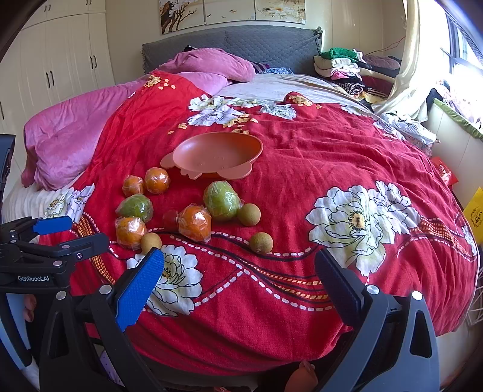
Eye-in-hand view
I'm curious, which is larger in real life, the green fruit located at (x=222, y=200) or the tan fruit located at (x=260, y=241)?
The green fruit.
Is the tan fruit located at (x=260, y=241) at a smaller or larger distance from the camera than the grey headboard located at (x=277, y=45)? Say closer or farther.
Closer.
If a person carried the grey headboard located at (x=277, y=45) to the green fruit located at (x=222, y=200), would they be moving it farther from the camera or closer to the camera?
Closer.
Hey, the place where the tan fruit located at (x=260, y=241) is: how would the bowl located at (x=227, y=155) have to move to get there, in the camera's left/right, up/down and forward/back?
4.2 cm right, then 11.8 cm down, then 13.8 cm back.
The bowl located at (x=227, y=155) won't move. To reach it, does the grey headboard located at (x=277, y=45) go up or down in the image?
Down.
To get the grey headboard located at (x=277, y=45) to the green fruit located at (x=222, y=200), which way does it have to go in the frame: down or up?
Down.
